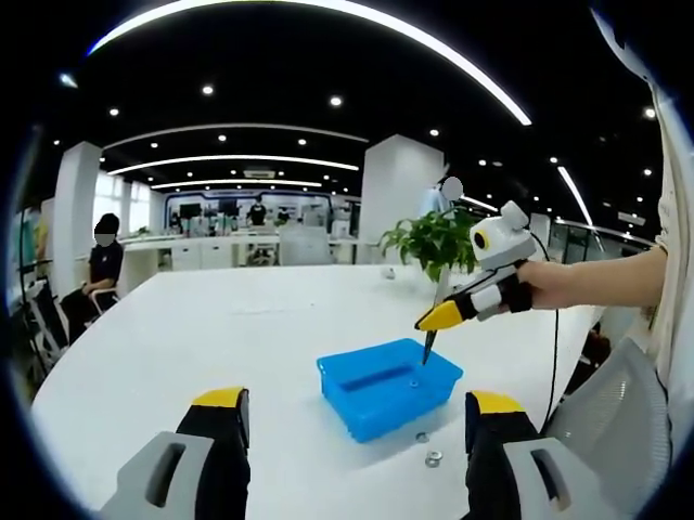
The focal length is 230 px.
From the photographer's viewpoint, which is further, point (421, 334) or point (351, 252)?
point (351, 252)

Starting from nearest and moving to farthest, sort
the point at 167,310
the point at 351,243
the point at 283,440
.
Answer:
the point at 283,440 < the point at 167,310 < the point at 351,243

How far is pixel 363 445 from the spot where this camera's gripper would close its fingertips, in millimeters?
156

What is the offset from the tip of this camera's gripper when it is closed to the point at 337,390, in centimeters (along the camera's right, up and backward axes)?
(-2.8, -6.1, -11.7)

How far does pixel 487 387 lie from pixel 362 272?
0.880 metres

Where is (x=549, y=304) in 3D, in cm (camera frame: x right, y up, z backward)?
(24.0, -2.9, -21.8)

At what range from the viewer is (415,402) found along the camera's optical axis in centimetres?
23.4

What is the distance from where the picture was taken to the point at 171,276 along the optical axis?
76.1 cm

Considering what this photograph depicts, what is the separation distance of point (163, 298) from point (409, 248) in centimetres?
86.2

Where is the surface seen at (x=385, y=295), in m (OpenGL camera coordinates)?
(0.087, -0.045, -0.786)

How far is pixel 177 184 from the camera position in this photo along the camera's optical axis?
400.1cm

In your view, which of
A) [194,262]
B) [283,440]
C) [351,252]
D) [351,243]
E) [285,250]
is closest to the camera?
[283,440]

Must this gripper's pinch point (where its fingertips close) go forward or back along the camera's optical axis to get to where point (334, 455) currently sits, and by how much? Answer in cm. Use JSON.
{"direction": "forward", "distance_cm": 7.7}

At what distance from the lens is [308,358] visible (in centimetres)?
37.9

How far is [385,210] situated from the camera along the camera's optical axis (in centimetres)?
328.9

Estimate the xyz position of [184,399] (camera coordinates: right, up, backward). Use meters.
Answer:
(-0.242, -0.161, -0.216)

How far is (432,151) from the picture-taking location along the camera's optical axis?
3187 millimetres

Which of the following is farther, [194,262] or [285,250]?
[194,262]

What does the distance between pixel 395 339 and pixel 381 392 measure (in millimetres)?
183

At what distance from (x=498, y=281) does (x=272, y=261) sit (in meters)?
4.456

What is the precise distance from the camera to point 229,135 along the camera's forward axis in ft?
10.119

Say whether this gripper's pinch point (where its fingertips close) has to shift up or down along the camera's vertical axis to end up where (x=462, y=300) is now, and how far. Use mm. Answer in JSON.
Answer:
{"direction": "up", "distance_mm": 38}

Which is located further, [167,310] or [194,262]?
[194,262]

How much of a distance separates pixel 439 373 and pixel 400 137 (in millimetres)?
3581

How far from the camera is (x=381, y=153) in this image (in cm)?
334.1

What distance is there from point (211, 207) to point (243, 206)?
0.831 m

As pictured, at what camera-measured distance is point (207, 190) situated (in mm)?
4308
